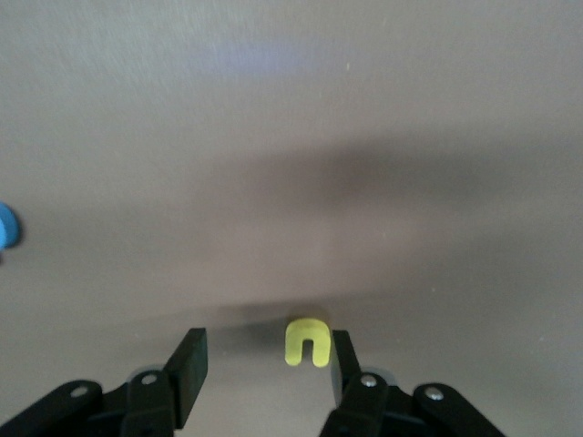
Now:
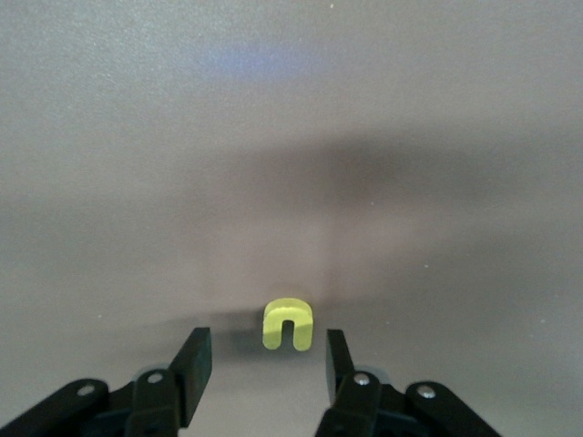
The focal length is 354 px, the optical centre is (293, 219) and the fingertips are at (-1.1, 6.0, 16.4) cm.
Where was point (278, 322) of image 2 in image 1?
[299, 342]
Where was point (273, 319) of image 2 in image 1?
[294, 338]
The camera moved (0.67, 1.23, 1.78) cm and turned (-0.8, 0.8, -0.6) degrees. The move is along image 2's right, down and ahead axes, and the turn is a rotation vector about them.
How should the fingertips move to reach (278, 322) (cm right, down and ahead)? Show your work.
In image 1: (299, 342)
Lens distortion: small
Corrected for the turn = (299, 342) rotated by (0.8, -0.8, 0.6) degrees = (293, 337)
Disparity in x = 293 - 278 = 15 px
Pixels from centre = 293 - 293 = 0 px
Depth = (focal length * move right - pixels from centre * move ahead) / disparity = (354 * 0.67 - 0 * 1.78) / 15 = (237.18 - 0) / 15 = 237.18 / 15 = 15.8 cm
Right of the camera = (x - centre x) * depth / focal length = (278 - 293) * 15.8 / 354 = -0.7 cm
Down from the camera = (y - centre y) * depth / focal length = (322 - 219) * 15.8 / 354 = 4.6 cm
Offset = (right, down, depth) - fingertips = (-0.7, 4.6, 15.8) - (-1.1, 6.0, 16.4) = (0.4, -1.4, -0.6) cm
Between the fingers? maybe
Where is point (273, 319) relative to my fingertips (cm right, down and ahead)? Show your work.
In image 1: (294, 338)
Lens distortion: small
Corrected for the turn = (294, 338) rotated by (0.8, -0.8, 0.6) degrees = (288, 333)
Disparity in x = 288 - 273 = 15 px
Pixels from centre = 288 - 293 = -5 px
Depth = (focal length * move right - pixels from centre * move ahead) / disparity = (354 * 0.67 - (-5) * 1.78) / 15 = (237.18 - (-8.9)) / 15 = 246.08 / 15 = 16.4 cm
Right of the camera = (x - centre x) * depth / focal length = (273 - 293) * 16.4 / 354 = -0.9 cm
Down from the camera = (y - centre y) * depth / focal length = (319 - 219) * 16.4 / 354 = 4.6 cm
Offset = (right, down, depth) - fingertips = (-0.9, 4.6, 16.4) - (-1.1, 6.0, 16.4) = (0.2, -1.4, 0.0) cm
Between the fingers? maybe
